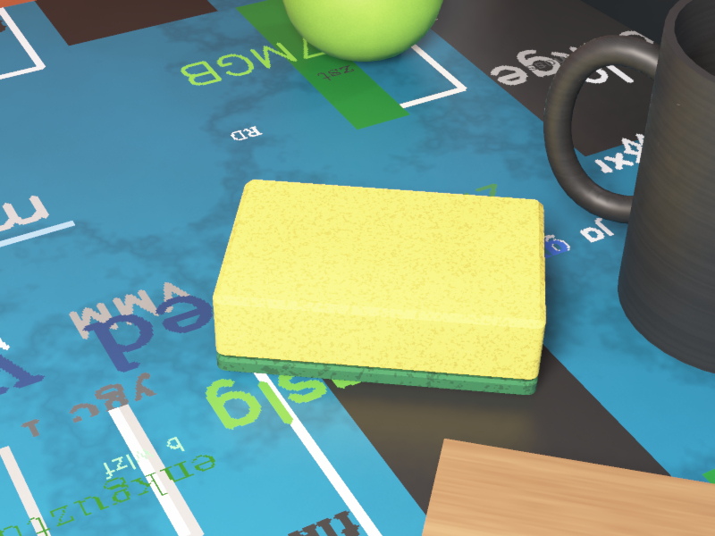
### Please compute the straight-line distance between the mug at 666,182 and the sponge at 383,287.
Approx. 3.7 inches.

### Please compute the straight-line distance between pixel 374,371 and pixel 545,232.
Approx. 4.2 inches.

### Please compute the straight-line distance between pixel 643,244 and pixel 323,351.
Approx. 4.4 inches.

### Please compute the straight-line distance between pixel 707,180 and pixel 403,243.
Approx. 4.0 inches.

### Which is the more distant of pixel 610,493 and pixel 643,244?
Pixel 643,244.

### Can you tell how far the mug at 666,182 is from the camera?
Approx. 16.4 inches.

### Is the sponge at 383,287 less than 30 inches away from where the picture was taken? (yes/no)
Yes.

